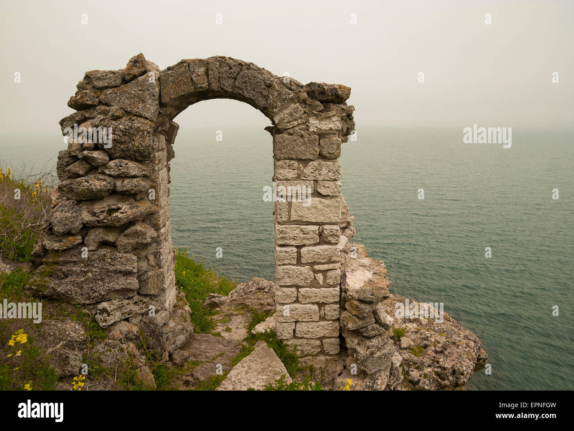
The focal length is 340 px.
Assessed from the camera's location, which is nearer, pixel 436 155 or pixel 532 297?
pixel 532 297

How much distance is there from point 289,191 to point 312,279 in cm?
141

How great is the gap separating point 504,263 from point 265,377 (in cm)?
1402

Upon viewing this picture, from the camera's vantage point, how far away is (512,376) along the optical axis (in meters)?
9.49

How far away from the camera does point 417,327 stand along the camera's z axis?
763 centimetres

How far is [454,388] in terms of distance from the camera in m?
6.61

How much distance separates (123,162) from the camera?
484 cm

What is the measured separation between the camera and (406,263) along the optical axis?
14.8m

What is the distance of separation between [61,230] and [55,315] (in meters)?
1.16

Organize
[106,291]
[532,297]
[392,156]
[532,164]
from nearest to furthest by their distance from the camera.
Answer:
[106,291], [532,297], [532,164], [392,156]

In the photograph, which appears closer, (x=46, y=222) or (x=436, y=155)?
(x=46, y=222)

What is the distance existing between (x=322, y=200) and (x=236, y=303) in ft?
12.6

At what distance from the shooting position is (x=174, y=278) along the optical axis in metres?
6.37

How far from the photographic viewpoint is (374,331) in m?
5.39

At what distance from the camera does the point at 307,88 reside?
199 inches

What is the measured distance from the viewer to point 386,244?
16.4 meters

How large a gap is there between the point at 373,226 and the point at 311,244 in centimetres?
1411

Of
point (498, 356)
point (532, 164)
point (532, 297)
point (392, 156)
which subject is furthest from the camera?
point (392, 156)

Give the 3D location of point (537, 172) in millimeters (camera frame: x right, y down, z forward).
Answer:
(24068, -4115, 33123)

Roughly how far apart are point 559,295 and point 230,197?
58.8ft

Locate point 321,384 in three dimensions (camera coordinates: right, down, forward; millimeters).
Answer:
(547, 2661, 5418)

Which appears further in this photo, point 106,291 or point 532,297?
point 532,297

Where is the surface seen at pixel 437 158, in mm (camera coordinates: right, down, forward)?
(19299, -7297, 44342)
